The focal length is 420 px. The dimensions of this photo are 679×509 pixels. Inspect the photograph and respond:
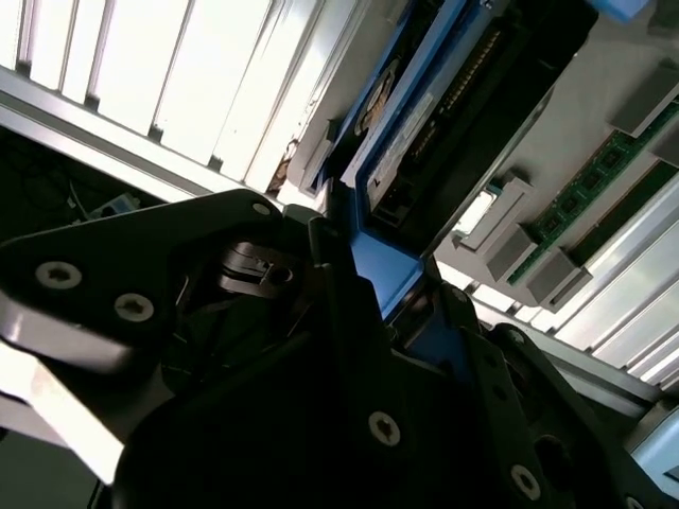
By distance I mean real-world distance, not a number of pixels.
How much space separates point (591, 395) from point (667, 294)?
0.361ft

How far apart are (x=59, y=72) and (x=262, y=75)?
12.0 centimetres

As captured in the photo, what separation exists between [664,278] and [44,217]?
56.78 inches

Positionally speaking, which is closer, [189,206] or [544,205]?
[189,206]

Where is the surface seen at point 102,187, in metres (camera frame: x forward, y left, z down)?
(1.174, 0.665, -0.185)

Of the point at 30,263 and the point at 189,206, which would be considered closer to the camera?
the point at 30,263

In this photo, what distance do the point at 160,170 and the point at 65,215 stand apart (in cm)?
116.5

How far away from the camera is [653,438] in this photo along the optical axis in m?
0.342

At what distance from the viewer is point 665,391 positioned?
35.4 cm

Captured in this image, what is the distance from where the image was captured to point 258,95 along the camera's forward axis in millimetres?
247

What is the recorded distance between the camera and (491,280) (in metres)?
0.296

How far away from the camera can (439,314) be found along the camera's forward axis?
0.116 m

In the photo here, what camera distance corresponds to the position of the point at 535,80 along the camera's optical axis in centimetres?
10.7

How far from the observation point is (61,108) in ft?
0.831

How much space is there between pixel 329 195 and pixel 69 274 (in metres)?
0.096

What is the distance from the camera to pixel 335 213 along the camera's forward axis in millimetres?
139

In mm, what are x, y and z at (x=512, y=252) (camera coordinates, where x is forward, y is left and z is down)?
(268, -112, 0)

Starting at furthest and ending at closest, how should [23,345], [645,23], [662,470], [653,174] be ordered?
1. [662,470]
2. [653,174]
3. [645,23]
4. [23,345]

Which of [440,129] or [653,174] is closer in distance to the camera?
[440,129]

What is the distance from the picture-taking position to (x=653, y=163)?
251 millimetres

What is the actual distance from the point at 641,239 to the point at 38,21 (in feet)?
1.303

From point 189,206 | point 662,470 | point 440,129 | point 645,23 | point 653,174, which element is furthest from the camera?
point 662,470

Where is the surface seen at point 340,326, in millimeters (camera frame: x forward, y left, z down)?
(81, 0, 14)
